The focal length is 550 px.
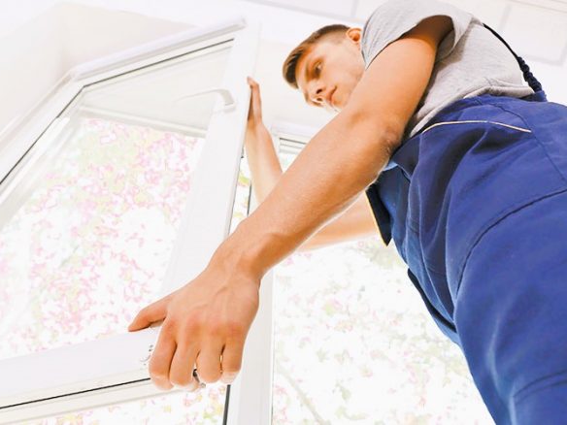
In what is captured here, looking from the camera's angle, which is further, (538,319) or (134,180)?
(134,180)

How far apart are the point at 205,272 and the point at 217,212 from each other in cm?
37

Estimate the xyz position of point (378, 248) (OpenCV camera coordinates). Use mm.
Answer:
(327, 127, 1973)

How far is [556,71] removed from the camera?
231 centimetres

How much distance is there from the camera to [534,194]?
0.59 meters

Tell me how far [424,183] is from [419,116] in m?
0.12

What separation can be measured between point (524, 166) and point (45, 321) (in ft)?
3.17

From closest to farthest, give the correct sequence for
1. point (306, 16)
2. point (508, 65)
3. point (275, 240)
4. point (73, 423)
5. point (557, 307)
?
point (557, 307), point (275, 240), point (508, 65), point (73, 423), point (306, 16)

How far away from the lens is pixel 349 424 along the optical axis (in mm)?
1472

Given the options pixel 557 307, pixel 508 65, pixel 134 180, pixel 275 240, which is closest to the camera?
pixel 557 307

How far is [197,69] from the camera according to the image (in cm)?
172

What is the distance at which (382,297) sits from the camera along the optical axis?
1855mm

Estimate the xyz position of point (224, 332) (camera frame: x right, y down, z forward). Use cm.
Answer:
(-6, 12, 53)

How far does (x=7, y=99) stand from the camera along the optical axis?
5.01 feet

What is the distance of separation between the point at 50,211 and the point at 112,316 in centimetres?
41

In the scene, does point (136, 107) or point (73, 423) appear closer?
point (73, 423)

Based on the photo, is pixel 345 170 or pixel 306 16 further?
pixel 306 16

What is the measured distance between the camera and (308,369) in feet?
5.02

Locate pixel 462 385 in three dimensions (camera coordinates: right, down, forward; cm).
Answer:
(53, 52, 170)

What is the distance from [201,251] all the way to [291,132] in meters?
1.37

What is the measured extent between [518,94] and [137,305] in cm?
76

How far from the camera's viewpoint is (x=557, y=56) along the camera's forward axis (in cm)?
238

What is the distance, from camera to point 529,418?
0.49 metres
